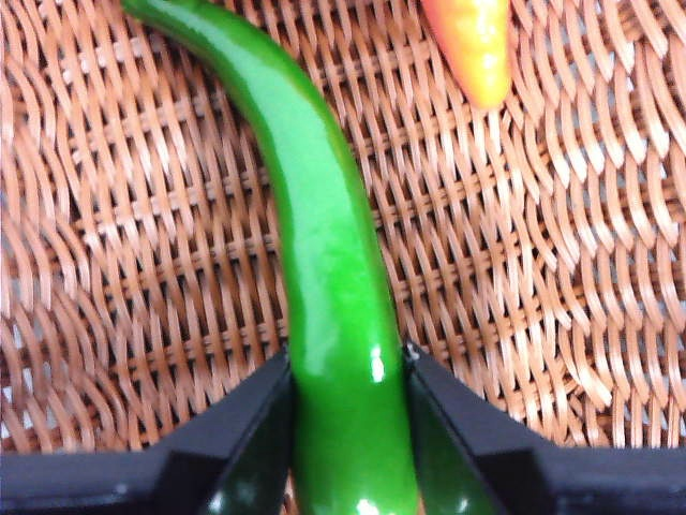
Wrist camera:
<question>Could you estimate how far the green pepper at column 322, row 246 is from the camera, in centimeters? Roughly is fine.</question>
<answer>11</answer>
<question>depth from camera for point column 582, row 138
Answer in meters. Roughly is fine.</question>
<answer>0.15</answer>
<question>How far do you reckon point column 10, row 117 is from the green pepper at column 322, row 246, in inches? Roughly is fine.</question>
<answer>4</answer>
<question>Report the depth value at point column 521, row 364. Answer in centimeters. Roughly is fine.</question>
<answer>15</answer>
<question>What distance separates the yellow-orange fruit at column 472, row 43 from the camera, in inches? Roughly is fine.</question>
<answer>5</answer>
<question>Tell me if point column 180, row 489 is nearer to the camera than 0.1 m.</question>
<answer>yes</answer>
